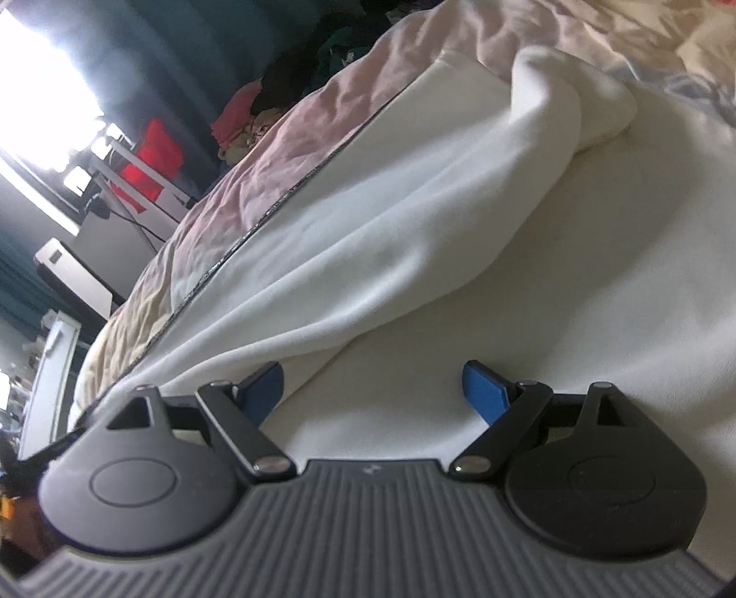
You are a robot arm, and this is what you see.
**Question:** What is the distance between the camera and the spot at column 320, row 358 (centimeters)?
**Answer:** Roughly 19.4 cm from the viewpoint.

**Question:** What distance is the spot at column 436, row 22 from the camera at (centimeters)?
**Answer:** Maybe 36.5 cm.

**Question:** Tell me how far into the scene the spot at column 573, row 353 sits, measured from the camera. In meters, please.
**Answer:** About 0.129 m from the camera.

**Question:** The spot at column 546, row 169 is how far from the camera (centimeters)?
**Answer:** 15.3 cm or so.

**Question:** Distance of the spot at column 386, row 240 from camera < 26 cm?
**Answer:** yes

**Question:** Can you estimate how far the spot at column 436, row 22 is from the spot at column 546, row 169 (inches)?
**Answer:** About 14.7 in apart.

